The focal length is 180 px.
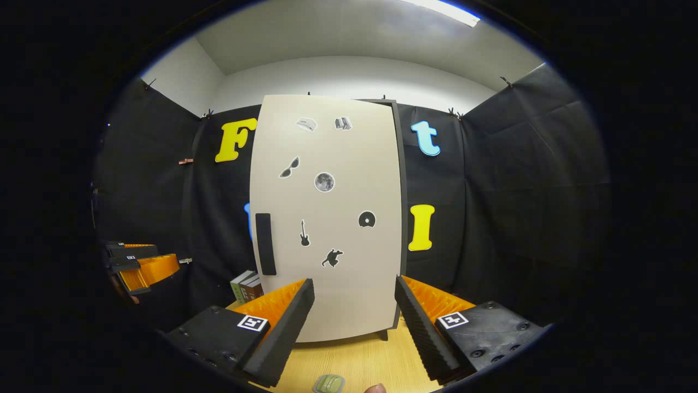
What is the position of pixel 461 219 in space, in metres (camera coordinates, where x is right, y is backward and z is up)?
(0.696, -0.922, -0.158)

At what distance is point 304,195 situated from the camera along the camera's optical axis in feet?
1.101

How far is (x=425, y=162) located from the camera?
0.923 metres

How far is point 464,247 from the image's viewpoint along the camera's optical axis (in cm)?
89.4

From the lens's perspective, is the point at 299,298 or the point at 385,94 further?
the point at 385,94

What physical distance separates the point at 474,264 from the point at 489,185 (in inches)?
20.95

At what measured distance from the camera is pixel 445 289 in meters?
0.900

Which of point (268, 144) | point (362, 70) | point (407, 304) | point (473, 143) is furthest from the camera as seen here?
point (362, 70)

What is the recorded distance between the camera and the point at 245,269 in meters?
0.709

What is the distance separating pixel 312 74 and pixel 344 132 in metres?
1.040

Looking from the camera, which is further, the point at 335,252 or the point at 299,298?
the point at 335,252

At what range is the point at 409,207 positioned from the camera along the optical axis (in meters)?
0.917

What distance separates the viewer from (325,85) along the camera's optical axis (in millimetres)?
959

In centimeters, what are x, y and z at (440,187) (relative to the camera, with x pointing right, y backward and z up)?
(53.2, -92.5, 6.0)

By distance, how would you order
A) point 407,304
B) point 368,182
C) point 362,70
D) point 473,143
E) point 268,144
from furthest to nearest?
1. point 362,70
2. point 473,143
3. point 368,182
4. point 268,144
5. point 407,304

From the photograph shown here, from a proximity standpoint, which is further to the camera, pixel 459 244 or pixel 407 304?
pixel 459 244

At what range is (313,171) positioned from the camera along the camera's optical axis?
0.344 m

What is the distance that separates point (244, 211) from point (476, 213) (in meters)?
1.262

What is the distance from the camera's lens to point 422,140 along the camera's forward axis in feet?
3.013

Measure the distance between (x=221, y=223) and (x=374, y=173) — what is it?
0.792 meters

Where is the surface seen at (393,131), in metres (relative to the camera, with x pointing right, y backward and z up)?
(0.116, -0.418, 0.191)

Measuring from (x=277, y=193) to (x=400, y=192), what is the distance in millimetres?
277

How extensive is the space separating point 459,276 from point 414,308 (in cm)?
117.0
